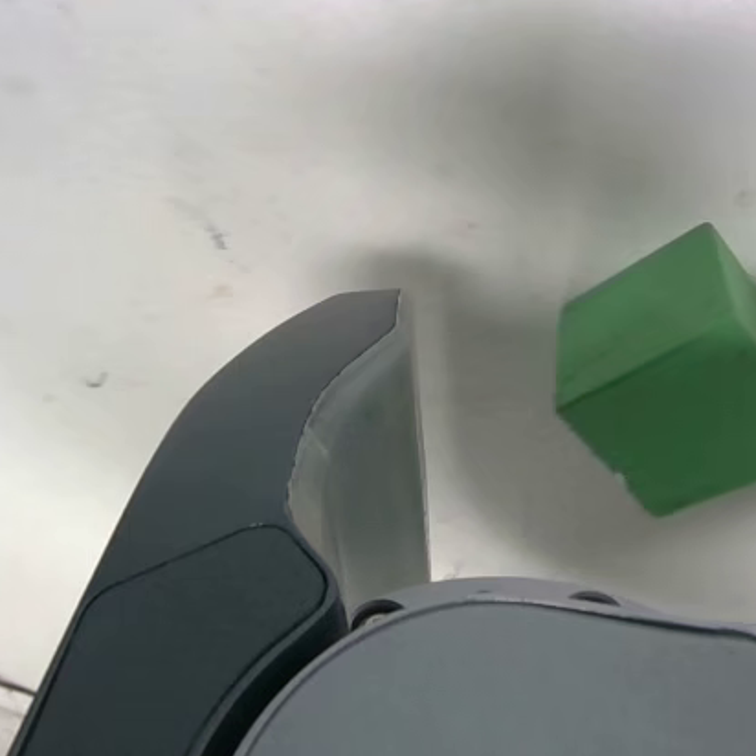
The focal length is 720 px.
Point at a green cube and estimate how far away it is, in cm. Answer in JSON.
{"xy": [689, 371], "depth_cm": 13.7}
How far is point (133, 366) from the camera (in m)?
0.221
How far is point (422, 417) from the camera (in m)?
0.210
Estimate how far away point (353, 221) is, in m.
0.176
